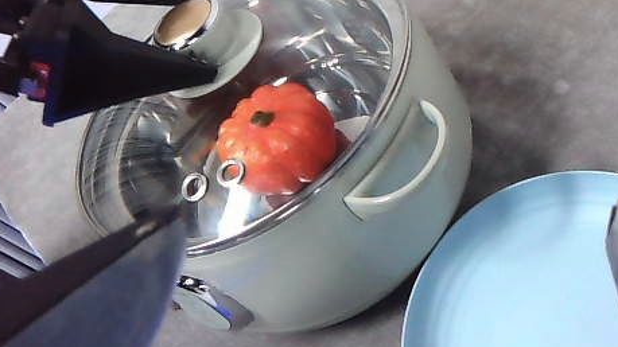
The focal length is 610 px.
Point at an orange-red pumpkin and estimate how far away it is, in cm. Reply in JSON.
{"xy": [278, 136], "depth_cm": 39.5}
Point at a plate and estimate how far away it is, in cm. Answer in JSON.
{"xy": [550, 308], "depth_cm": 8.7}
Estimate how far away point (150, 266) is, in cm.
9.3
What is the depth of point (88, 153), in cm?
39.5
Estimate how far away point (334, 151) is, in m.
0.417
